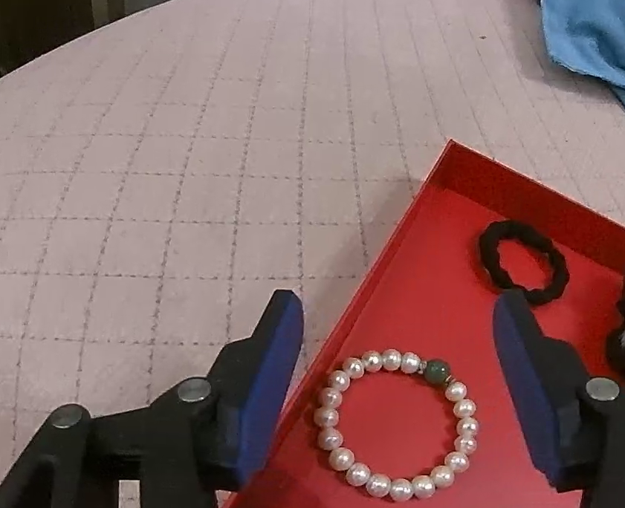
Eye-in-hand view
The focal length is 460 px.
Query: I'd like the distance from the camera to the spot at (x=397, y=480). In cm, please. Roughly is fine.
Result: 16 cm.
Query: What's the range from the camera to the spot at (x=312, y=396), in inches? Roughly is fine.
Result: 7 in.
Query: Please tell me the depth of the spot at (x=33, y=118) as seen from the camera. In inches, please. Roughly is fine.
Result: 11 in.
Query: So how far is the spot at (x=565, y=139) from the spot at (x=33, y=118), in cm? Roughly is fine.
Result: 42 cm.
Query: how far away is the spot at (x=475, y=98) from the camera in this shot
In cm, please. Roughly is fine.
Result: 35 cm.
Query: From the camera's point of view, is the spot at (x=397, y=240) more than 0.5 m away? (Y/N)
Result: N.
